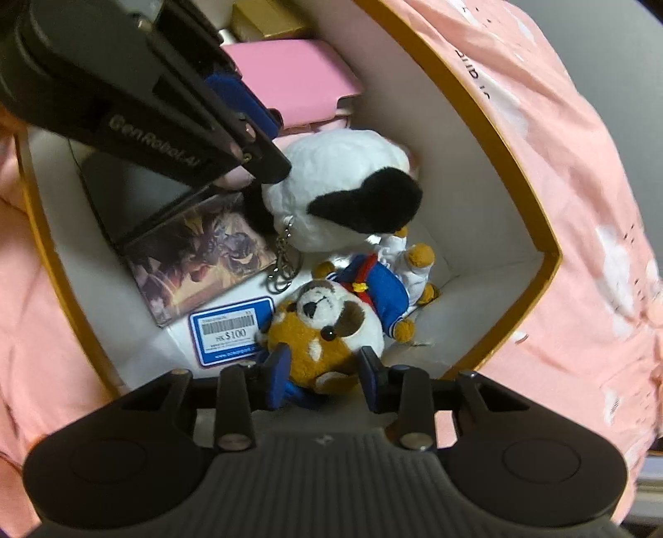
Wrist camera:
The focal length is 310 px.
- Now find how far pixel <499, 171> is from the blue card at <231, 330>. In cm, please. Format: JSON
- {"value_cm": 19.2}
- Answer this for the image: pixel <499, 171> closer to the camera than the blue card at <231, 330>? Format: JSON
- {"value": true}
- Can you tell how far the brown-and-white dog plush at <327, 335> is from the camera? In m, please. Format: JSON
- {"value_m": 0.161}
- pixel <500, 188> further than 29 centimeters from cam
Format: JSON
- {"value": false}
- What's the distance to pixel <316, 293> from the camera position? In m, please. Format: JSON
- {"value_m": 0.173}
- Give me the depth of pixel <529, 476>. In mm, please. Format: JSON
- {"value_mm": 39}
